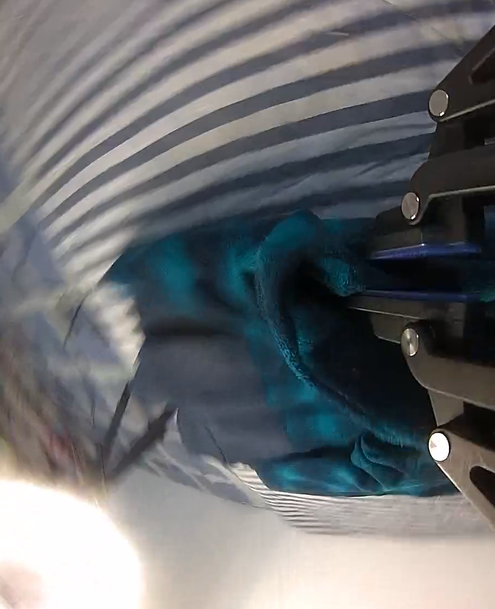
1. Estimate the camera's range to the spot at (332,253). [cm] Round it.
11 cm
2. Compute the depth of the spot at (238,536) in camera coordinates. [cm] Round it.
64 cm
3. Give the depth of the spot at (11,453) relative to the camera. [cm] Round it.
68 cm
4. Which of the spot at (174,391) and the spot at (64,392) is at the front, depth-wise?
The spot at (174,391)
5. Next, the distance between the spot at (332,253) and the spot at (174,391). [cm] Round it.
28 cm
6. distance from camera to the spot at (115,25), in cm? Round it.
15 cm
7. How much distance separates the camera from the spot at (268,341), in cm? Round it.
26 cm
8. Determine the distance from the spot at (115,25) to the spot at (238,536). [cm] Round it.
86 cm
